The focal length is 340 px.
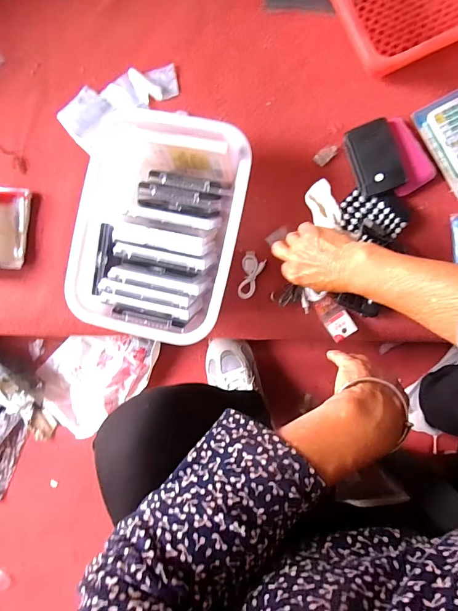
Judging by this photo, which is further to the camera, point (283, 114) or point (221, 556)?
point (283, 114)

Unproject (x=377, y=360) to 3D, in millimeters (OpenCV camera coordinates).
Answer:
(285, 105, 663)

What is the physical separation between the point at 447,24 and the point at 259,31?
26.6 centimetres

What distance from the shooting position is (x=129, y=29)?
54.1 centimetres

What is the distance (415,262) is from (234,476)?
24.1 centimetres

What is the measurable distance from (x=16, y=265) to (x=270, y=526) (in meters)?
0.529

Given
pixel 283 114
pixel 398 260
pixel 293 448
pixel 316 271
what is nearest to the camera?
pixel 293 448

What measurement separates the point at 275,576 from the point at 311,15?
0.666m

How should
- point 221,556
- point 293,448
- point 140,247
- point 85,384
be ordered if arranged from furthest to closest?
1. point 85,384
2. point 140,247
3. point 293,448
4. point 221,556

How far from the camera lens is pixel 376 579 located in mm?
215

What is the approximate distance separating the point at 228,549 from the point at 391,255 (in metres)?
0.283

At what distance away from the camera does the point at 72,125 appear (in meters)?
0.530

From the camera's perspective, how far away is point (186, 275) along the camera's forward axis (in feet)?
1.484

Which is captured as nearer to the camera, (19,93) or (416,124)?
(416,124)

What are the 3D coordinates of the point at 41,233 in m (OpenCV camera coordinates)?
(-0.305, -0.117, 0.561)

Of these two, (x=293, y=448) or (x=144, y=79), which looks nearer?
(x=293, y=448)

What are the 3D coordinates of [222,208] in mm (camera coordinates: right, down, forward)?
(-10, -146, 518)

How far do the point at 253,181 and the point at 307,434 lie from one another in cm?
38.2

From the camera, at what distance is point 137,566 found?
0.208m

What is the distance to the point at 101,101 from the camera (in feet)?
1.764

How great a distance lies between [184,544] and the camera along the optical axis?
0.718ft

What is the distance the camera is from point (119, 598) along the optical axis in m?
0.194

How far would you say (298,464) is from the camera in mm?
246
